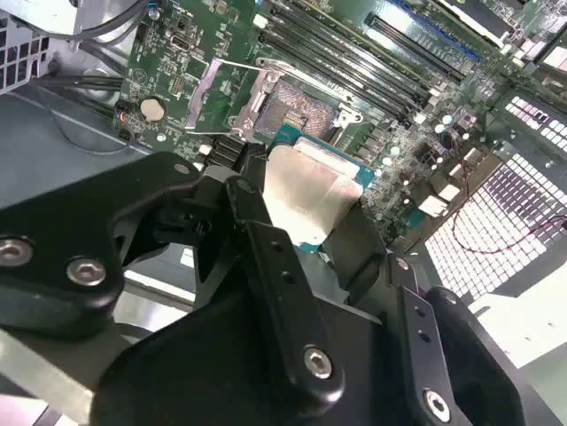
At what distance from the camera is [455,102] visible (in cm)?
29.7

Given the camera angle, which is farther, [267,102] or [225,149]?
[225,149]

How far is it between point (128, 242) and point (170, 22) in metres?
0.240

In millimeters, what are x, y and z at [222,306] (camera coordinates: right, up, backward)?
(-12, -20, -73)

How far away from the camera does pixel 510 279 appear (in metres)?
0.241

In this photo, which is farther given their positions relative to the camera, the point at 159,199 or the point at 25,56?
the point at 25,56

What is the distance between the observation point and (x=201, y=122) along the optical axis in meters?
0.314

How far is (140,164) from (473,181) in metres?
0.301

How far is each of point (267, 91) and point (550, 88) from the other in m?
0.208

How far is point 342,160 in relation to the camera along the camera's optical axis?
0.464ft

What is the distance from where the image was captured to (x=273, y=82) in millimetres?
286

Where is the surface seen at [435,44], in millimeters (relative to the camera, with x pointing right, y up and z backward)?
(120, 130, -271)

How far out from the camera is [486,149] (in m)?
0.311

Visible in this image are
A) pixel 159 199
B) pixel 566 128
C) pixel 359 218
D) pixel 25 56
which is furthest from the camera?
pixel 25 56

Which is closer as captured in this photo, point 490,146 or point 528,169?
point 528,169

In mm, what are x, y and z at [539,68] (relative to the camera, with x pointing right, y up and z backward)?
(198, 109, -267)

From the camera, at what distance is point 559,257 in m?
0.217

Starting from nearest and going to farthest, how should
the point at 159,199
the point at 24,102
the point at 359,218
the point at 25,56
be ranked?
1. the point at 159,199
2. the point at 359,218
3. the point at 25,56
4. the point at 24,102

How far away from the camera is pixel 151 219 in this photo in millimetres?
96

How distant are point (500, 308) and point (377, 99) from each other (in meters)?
0.183

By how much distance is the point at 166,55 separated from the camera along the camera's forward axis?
0.922 ft

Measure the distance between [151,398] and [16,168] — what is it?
25.4 cm

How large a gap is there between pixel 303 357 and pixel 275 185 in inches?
3.53
